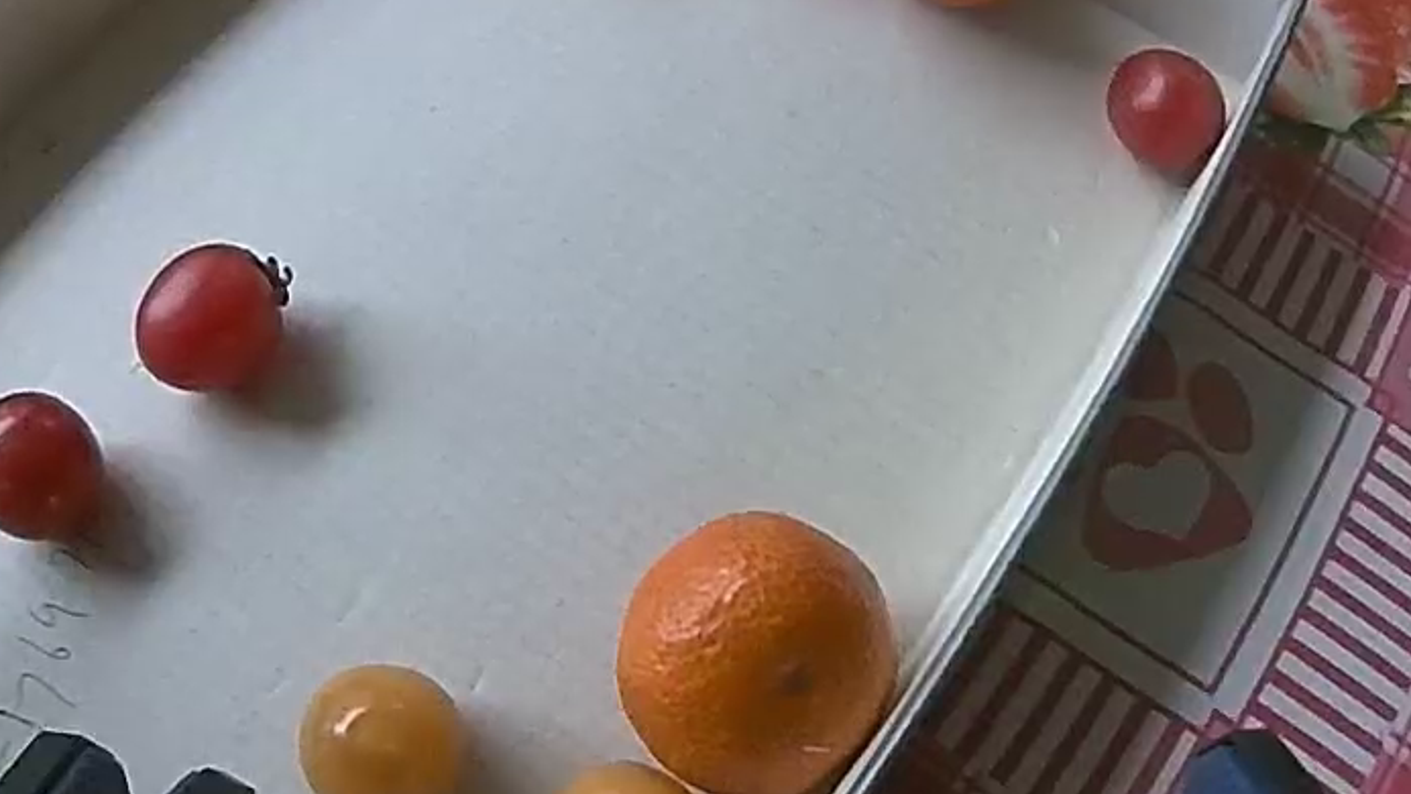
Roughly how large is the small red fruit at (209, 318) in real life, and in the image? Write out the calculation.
True size ≈ 2.3 cm
Edges: (198, 390), (221, 245)
Size in the image = √((221 - 198)² + (390 - 245)²) = 147 px
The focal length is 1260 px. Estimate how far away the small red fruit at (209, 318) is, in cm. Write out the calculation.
Distance = focal length × true size / size in the image = 1260 × 2.3 / 147 = 19.7 cm
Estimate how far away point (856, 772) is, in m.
0.147
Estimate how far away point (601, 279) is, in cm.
21.1
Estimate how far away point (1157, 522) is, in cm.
19.2
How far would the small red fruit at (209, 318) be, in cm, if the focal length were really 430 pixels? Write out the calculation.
Distance = focal length × true size / size in the image = 430 × 2.3 / 147 = 6.7 cm
